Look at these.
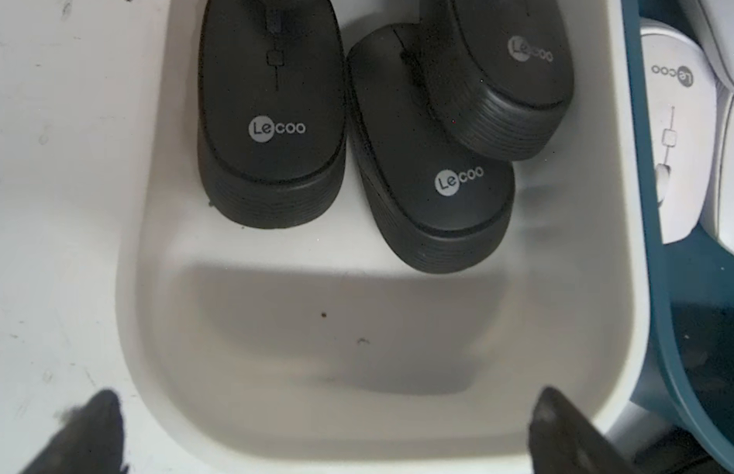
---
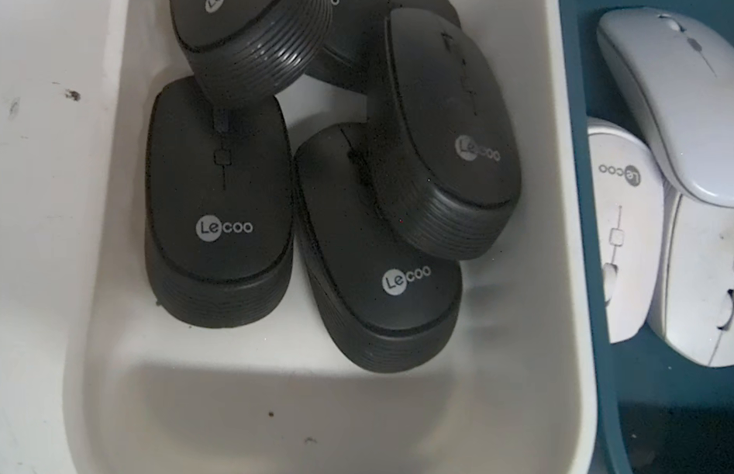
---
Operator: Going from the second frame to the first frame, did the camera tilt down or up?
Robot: down
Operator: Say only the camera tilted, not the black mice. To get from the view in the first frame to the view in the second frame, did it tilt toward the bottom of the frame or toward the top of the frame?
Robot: toward the top of the frame
